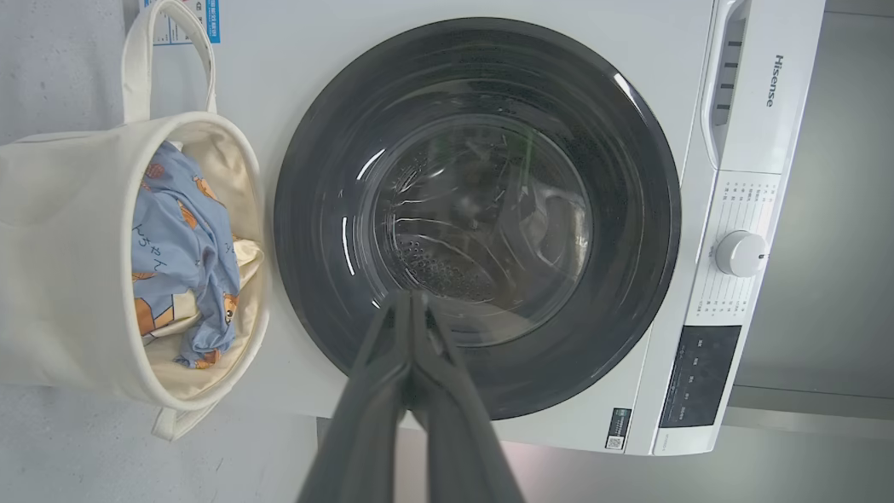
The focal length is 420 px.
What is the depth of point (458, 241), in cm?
57.4
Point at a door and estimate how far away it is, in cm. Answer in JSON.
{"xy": [475, 214], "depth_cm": 56.4}
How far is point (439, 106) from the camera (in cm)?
52.6
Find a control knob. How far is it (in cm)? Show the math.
Pixel: (741, 254)
Edges: (717, 246), (764, 260)
Size in the image = √((764 − 717)² + (260 − 246)²) = 49 px
True size ≈ 5.9 cm
Distance = focal length × true size ÷ size in the image = 420 × 5.9 ÷ 49 = 50.6 cm
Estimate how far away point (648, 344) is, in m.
0.557
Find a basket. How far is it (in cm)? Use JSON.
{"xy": [39, 250], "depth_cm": 33.0}
